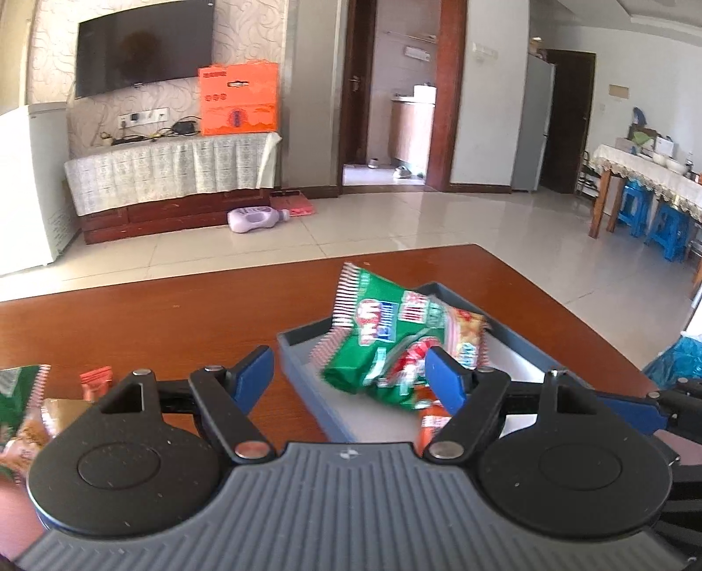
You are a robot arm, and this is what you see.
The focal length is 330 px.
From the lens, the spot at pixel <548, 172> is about 3.9 metres away.
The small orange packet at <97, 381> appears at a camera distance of 0.2 metres.
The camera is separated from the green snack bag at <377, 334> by 0.2 metres.
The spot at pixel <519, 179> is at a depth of 3.1 metres.
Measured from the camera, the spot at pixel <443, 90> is 2.5 metres away.
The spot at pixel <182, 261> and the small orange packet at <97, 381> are 1.3 metres apart.
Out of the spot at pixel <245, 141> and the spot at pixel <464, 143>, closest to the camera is the spot at pixel <245, 141>.
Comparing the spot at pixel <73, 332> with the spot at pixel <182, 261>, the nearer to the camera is the spot at pixel <73, 332>.
